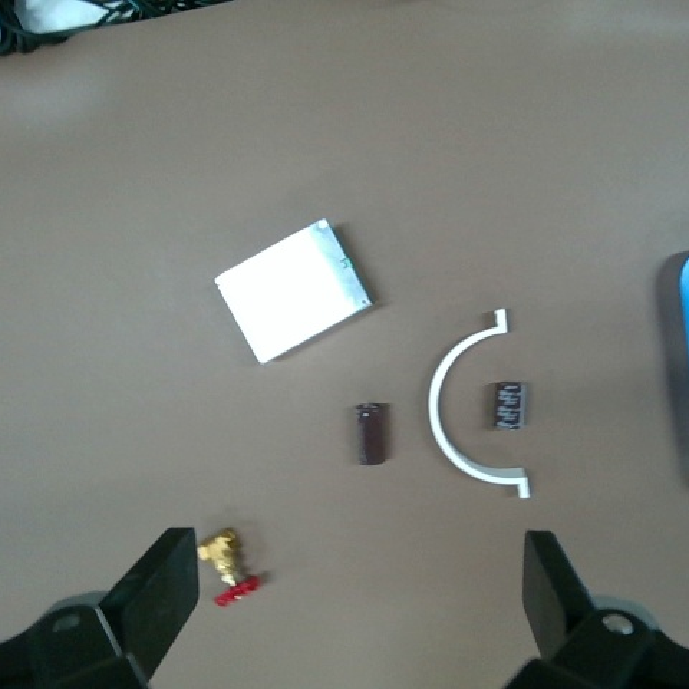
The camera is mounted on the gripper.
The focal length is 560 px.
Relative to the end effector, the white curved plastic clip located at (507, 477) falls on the right.
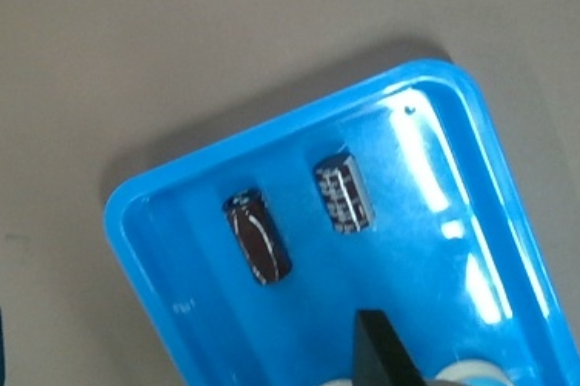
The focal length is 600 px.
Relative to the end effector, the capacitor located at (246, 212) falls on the right.
